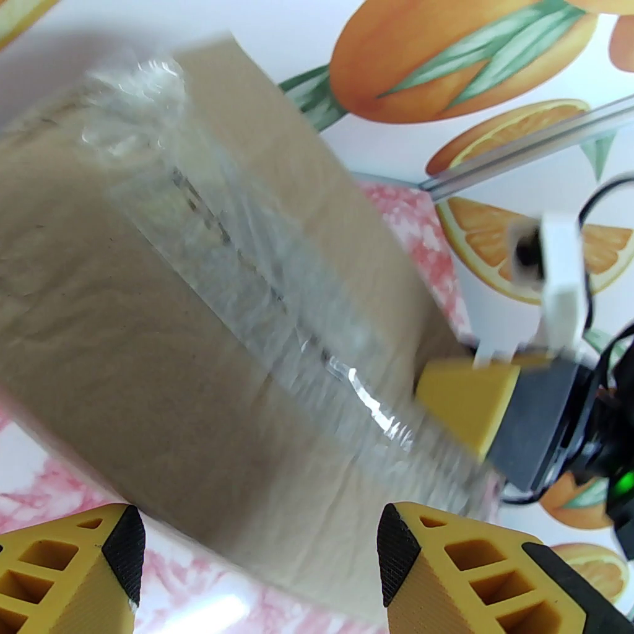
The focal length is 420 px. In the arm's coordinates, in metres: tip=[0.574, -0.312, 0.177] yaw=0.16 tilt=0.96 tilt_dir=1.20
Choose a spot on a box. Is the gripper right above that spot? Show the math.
Box: at (159, 269)
Spot straight below the gripper: (227, 509)
Error right in the image ≈ -0.025 m
Error up in the image ≈ 0.053 m
Image right, in the arm's axes = (cos(yaw), sin(yaw)) = (cos(0.16), sin(0.16)) = (0.987, 0.159)
Image up, in the arm's axes = (-sin(yaw), cos(yaw)) = (-0.159, 0.987)
Move = error right × image right + error up × image up = -0.025 × (0.987, 0.159) + 0.053 × (-0.159, 0.987) = (-0.033, 0.048) m
Target = tip + move = (0.574, -0.312) + (-0.033, 0.048) = (0.541, -0.264) m
Distance to move = √((-0.033)² + 0.048²) = 0.058 m
Lined up (within 0.02 m)? 0.058 ≥ 0.02, so no
